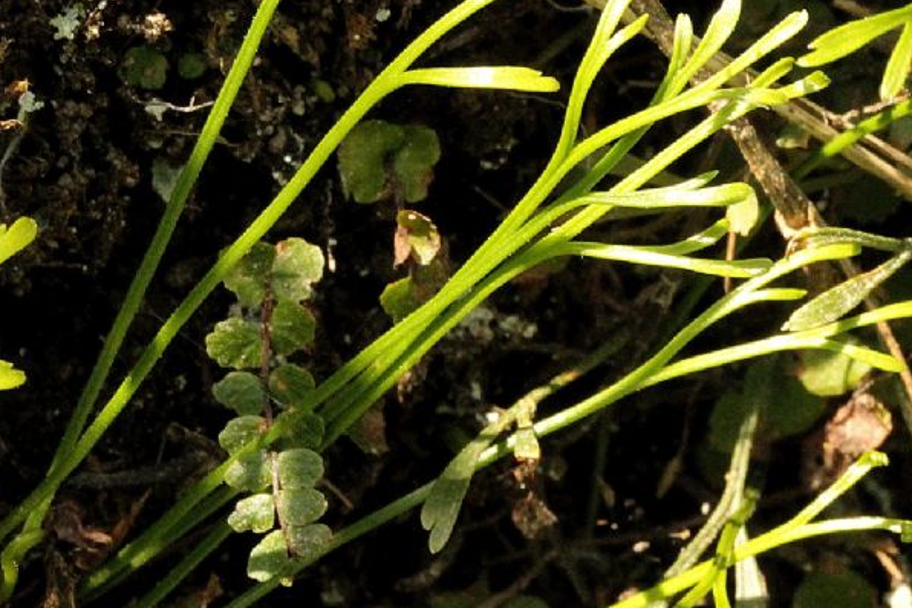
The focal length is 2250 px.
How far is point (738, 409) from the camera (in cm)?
26.7
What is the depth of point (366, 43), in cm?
24.6
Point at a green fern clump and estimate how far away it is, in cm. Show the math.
Position in the image: (271, 405)
Endpoints: (265, 245), (277, 575)
Apparent size = √((277 - 265)² + (575 - 245)²) = 330 px
Physical size ≈ 3.3 cm
Distance = focal length · physical size / apparent size = 2250 · 3.3 / 330 = 22.5 cm
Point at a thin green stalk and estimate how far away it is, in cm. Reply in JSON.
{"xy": [216, 118], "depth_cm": 21.8}
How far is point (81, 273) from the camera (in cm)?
24.2
